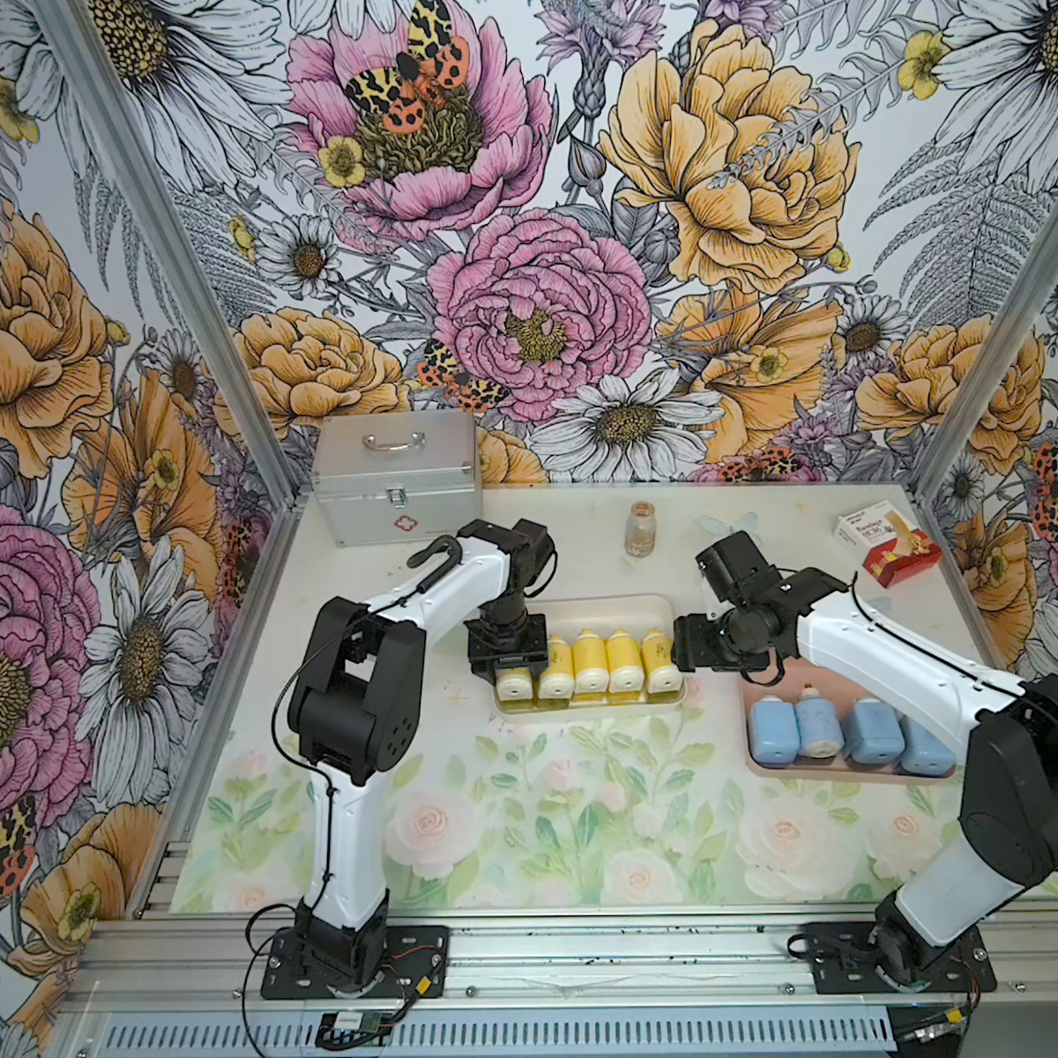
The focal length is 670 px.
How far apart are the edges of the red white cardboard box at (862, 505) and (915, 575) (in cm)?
14.5
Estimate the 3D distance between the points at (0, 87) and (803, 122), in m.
0.860
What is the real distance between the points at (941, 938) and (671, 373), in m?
0.824
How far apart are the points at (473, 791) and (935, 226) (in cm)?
98.4
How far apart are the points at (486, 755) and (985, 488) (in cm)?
90.2
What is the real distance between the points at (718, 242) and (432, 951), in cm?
96.9
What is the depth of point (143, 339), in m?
0.872
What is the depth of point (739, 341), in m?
1.053
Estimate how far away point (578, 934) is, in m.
0.788
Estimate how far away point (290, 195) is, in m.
0.876
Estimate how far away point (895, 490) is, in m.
1.260
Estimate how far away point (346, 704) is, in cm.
55.1
